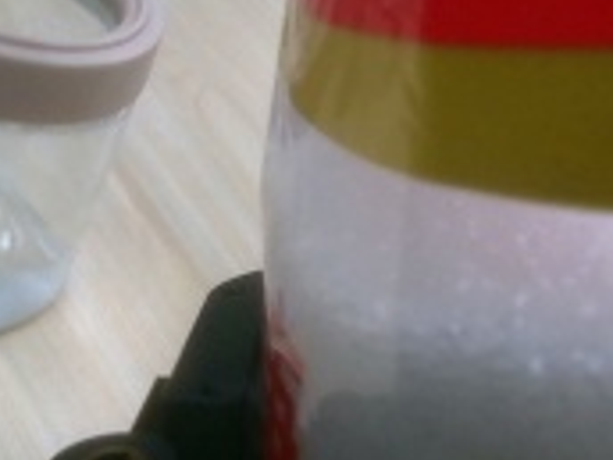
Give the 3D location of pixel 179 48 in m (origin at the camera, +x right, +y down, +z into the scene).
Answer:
(-0.059, -0.084, 0.370)

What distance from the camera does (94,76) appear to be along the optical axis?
0.539ft

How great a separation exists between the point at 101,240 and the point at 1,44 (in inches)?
4.40

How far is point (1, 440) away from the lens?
192mm

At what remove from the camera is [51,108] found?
6.42 inches

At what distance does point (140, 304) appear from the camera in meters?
0.244

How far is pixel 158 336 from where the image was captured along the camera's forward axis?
0.780 feet

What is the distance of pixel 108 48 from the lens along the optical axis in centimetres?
16.8

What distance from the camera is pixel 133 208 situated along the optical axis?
0.905 ft

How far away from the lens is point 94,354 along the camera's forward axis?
22.3cm

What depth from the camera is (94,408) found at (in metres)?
0.210

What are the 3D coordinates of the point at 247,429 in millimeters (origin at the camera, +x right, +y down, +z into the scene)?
(-6, 20, 76)

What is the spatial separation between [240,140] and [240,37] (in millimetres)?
92

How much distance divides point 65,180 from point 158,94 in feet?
0.505

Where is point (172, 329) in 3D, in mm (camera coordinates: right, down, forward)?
(-41, 31, 242)
